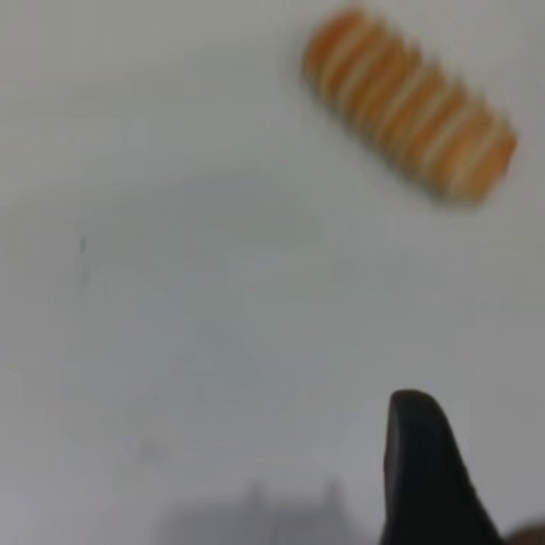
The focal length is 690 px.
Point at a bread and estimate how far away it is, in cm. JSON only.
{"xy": [411, 106], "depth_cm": 39.4}
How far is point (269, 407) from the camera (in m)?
0.375
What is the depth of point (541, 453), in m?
0.365
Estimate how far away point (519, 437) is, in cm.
36.8
